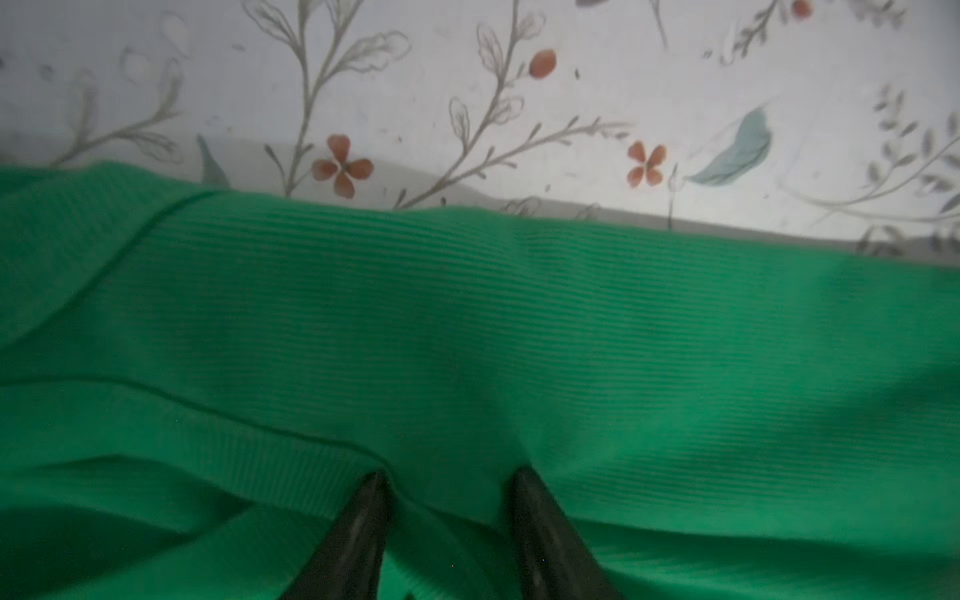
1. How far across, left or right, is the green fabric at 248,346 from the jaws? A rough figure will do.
left: 0.05 metres
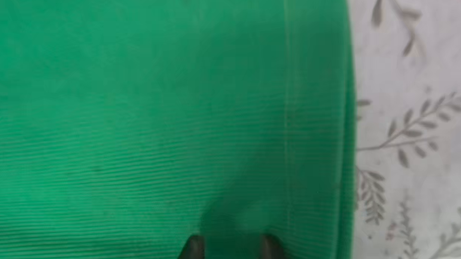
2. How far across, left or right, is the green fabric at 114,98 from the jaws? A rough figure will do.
left: 0.05 metres
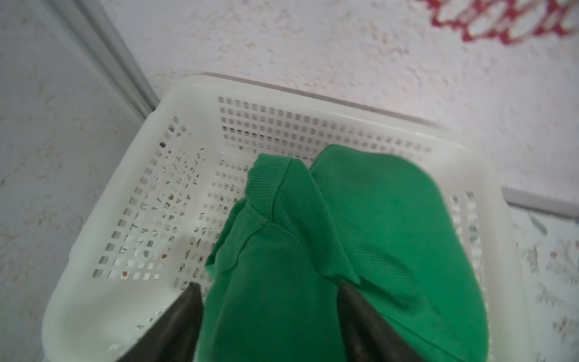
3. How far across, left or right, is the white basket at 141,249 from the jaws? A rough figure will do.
left: 0.14 metres
